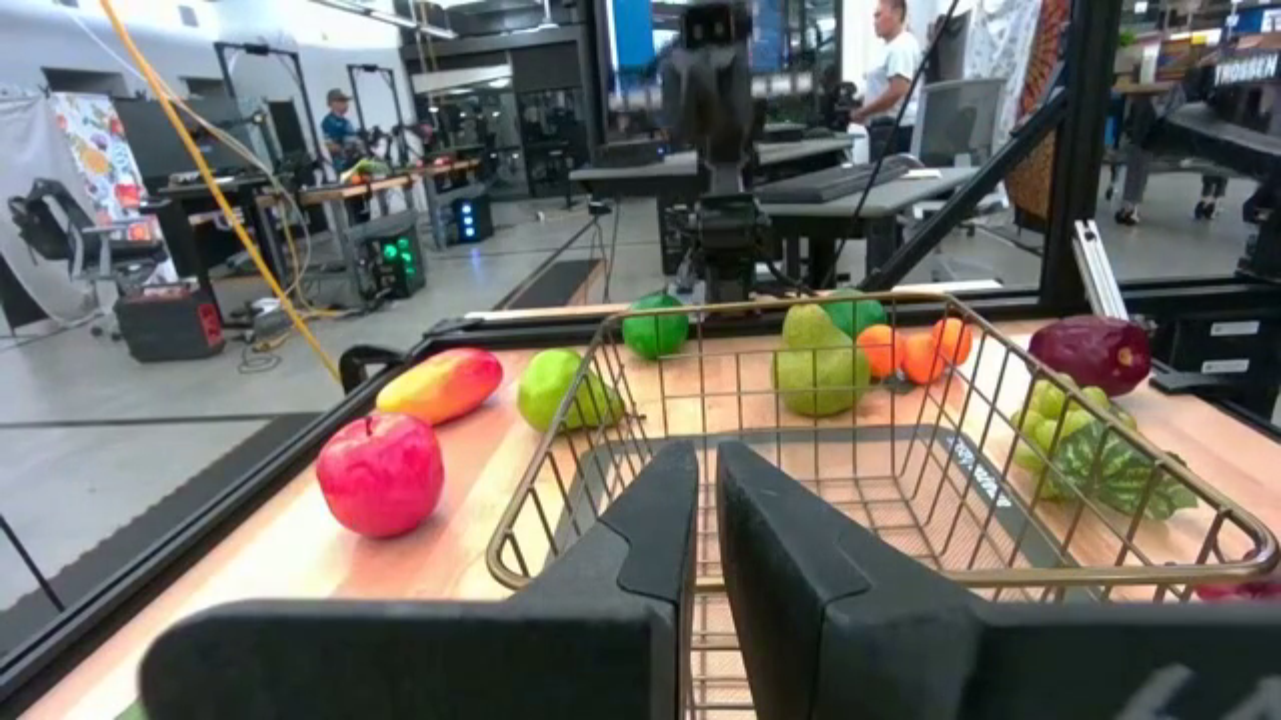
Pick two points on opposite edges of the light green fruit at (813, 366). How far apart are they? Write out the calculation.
True span ≈ 8.0 cm
Endpoints: (783, 335), (851, 406)
Span in the image = √((851 - 783)² + (406 - 335)²) = 98 px
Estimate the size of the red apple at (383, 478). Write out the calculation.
True span ≈ 7.7 cm
Endpoints: (364, 419), (402, 533)
Span in the image = √((402 - 364)² + (533 - 419)²) = 120 px
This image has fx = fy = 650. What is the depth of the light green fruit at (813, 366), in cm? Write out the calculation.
Depth = focal length · true span / span in the image = 650 · 8.0 / 98 = 53.1 cm
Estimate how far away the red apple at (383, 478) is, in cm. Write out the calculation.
Depth = focal length · true span / span in the image = 650 · 7.7 / 120 = 41.7 cm
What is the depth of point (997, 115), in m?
3.258
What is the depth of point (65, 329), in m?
4.496
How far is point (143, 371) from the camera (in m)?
3.615
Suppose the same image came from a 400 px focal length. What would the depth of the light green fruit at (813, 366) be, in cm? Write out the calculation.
Depth = focal length · true span / span in the image = 400 · 8.0 / 98 = 32.7 cm
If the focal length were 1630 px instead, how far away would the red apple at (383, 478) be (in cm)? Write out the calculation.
Depth = focal length · true span / span in the image = 1630 · 7.7 / 120 = 104.6 cm
